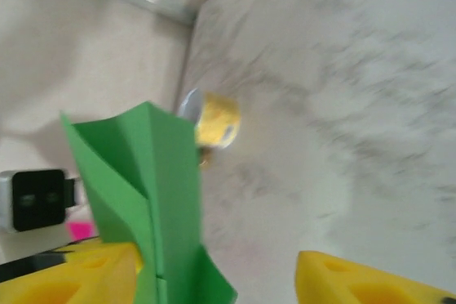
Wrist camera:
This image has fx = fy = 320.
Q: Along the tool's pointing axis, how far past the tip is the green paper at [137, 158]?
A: 9.3 cm
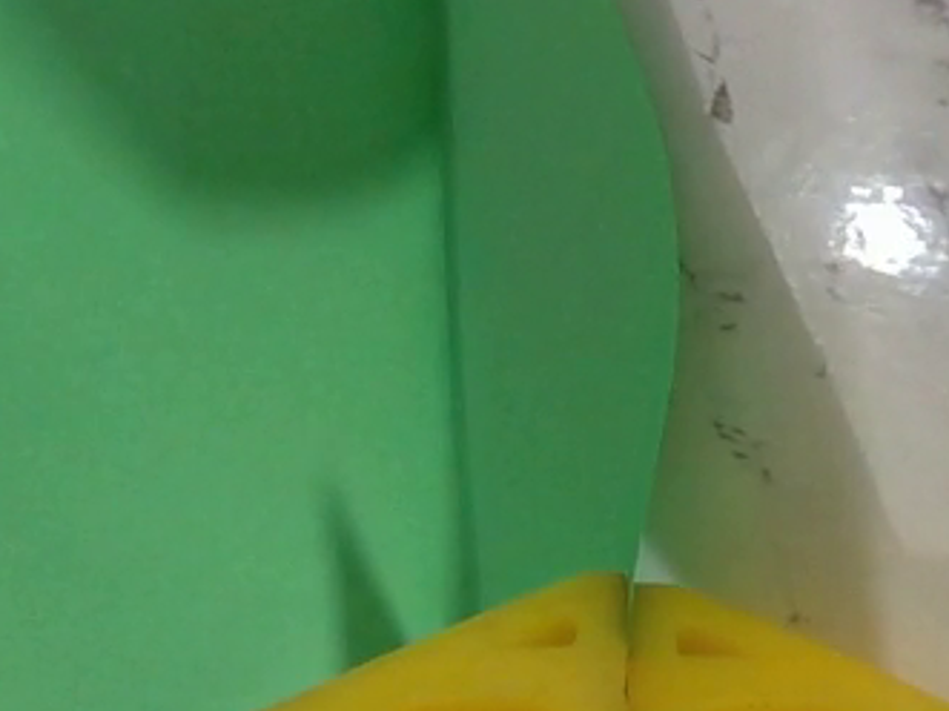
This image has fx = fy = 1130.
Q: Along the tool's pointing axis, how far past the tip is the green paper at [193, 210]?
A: 2.8 cm
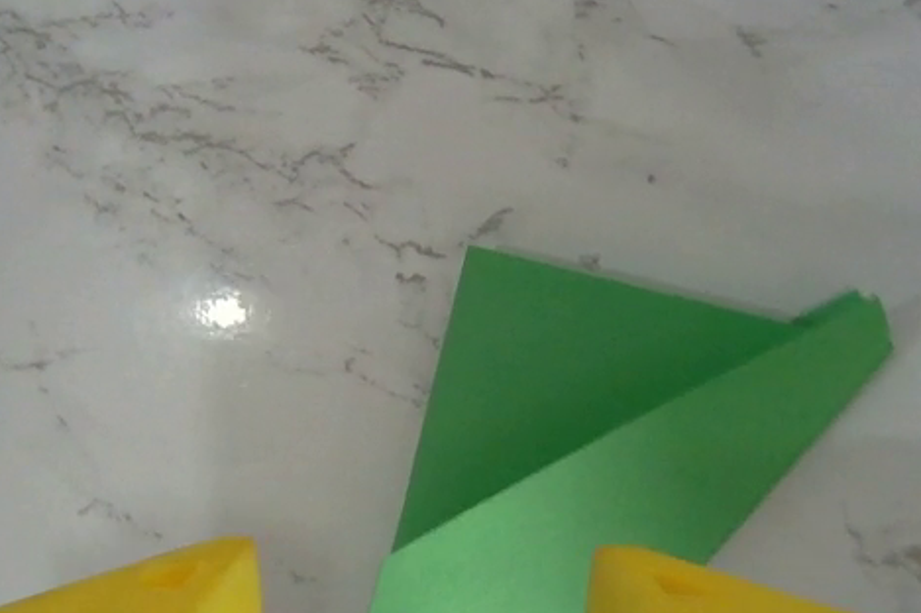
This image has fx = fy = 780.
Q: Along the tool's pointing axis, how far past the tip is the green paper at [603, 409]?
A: 6.4 cm
